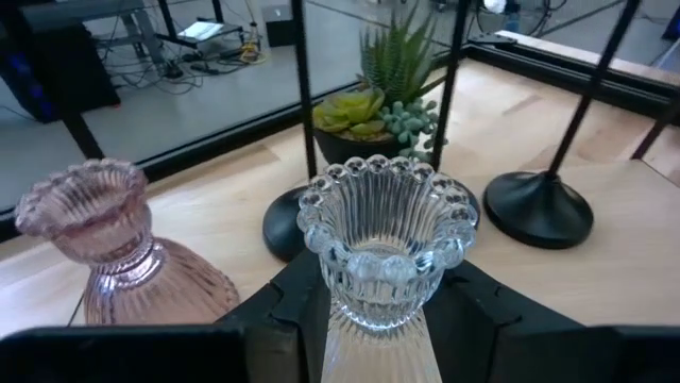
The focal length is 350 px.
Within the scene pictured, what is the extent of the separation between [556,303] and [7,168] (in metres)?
2.445

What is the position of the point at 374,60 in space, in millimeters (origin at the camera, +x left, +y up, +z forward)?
(-27, 115, 294)

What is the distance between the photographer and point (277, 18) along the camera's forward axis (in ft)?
10.574

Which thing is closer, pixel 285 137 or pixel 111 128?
pixel 285 137

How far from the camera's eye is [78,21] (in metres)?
2.118

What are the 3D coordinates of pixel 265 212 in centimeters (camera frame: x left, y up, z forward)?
(5.5, -1.2, 24.1)

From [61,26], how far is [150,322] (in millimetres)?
2720

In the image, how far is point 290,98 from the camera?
7.955 feet

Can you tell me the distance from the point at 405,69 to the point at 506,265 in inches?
6.92

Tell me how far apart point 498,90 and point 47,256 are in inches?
21.50

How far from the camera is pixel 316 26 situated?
353.8 centimetres

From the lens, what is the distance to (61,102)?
7.35 inches

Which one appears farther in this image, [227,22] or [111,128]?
[227,22]

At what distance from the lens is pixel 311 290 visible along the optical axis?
7.1 centimetres

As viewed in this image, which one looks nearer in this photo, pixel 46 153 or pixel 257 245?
pixel 257 245

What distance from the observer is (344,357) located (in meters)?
0.166

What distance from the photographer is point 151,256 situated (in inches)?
5.66

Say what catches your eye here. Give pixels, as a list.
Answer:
- pink glass cup (106, 245)
- clear glass cup (385, 239)
